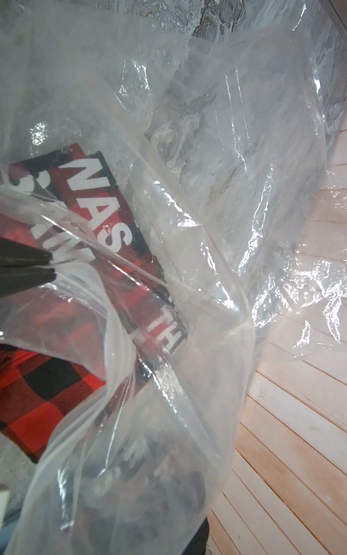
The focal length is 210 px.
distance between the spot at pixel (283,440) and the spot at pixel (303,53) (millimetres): 679
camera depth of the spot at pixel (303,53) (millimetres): 307
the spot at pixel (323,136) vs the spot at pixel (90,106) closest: spot at pixel (90,106)
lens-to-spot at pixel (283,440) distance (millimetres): 452
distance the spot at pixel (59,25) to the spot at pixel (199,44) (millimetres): 143
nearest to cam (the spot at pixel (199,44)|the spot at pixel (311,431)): spot at pixel (199,44)
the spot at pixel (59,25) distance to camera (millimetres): 167
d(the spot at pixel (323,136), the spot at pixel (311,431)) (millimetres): 545
